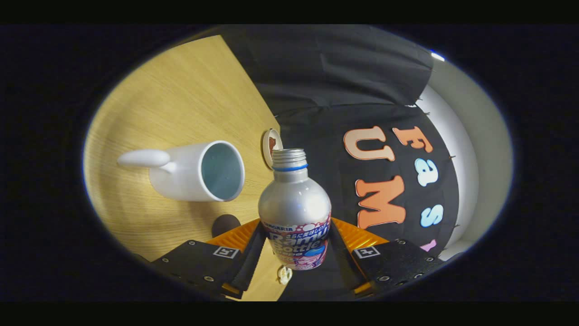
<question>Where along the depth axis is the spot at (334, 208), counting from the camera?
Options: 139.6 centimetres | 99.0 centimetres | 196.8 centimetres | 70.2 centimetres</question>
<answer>70.2 centimetres</answer>
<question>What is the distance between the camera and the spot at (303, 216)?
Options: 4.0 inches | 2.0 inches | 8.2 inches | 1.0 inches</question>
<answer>4.0 inches</answer>
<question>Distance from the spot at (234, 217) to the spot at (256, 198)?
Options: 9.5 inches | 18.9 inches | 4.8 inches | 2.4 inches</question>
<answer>4.8 inches</answer>
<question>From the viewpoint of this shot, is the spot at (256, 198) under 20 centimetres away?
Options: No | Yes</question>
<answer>No</answer>
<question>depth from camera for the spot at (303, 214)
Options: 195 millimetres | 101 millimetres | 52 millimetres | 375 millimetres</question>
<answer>101 millimetres</answer>
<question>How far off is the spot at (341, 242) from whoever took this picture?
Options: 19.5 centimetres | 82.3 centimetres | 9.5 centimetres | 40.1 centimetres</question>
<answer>9.5 centimetres</answer>
